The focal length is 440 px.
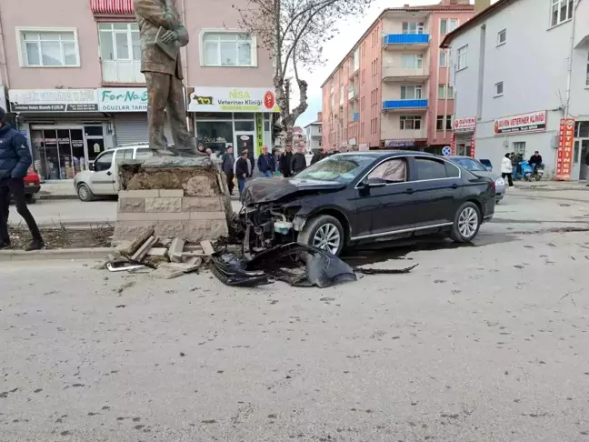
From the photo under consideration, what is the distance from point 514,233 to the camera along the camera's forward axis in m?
8.73

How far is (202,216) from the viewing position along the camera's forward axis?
6992 millimetres

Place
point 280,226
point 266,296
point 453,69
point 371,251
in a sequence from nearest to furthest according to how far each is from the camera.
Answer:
point 266,296, point 280,226, point 371,251, point 453,69

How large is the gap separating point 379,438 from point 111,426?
1.57m

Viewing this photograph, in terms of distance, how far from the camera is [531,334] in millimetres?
3883

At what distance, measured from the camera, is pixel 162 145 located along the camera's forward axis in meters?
7.57

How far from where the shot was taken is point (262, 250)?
6.05 metres

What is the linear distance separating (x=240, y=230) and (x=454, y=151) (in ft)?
104

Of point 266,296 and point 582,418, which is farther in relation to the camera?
point 266,296

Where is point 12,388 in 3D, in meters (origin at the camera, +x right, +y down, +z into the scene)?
(-1.94, 1.15, 3.00)

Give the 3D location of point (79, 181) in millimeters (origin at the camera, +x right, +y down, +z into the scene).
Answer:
(-7346, -1351, 14945)

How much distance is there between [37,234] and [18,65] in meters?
17.7

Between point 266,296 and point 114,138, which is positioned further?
point 114,138

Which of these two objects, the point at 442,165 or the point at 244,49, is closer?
the point at 442,165

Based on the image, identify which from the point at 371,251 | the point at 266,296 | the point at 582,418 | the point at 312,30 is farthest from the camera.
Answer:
the point at 312,30

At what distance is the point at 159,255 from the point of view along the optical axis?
6148 mm

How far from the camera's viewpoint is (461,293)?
502 cm

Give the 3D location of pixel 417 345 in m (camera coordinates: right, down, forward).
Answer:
(1.03, 1.04, 3.66)

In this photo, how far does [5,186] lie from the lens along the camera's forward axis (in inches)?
257

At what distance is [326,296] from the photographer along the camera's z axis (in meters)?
4.85

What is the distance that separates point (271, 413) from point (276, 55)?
1768cm

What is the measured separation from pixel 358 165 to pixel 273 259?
210cm

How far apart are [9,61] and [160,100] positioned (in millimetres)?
17720
